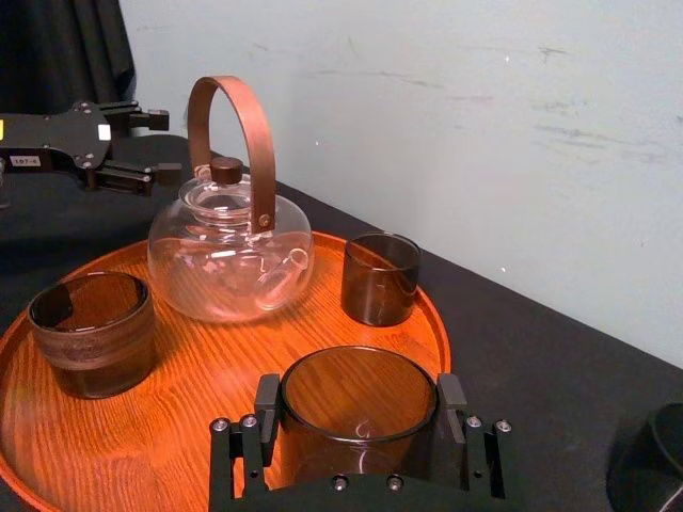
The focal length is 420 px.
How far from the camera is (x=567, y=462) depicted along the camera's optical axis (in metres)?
0.263

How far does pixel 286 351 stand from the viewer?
1.079 ft

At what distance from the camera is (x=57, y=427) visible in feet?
0.842

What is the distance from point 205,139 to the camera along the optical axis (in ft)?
1.240

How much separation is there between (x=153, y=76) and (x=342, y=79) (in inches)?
21.51

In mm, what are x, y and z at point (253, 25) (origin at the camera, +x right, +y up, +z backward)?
(-131, 343, -601)

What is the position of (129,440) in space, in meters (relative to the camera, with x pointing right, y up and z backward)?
(-0.130, -0.108, -0.253)

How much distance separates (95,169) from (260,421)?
26.7 cm

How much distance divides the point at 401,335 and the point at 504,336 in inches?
3.66

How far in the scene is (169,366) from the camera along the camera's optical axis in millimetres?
307

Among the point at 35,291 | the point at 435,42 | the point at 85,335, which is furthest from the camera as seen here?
the point at 435,42

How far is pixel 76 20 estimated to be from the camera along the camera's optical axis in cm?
84.3

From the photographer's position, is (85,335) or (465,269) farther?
(465,269)

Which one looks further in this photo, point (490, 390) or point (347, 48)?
point (347, 48)

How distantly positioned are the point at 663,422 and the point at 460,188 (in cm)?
28.2

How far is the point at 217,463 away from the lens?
141mm

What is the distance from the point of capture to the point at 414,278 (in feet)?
1.147

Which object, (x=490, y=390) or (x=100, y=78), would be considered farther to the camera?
(x=100, y=78)

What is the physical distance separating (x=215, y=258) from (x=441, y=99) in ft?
0.935

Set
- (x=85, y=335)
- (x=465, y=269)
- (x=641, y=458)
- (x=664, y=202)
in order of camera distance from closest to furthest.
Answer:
(x=641, y=458), (x=85, y=335), (x=664, y=202), (x=465, y=269)

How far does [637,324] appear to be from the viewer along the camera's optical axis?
37.3cm

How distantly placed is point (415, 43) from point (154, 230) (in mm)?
321

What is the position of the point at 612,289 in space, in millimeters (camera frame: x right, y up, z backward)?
(243, -25, -378)
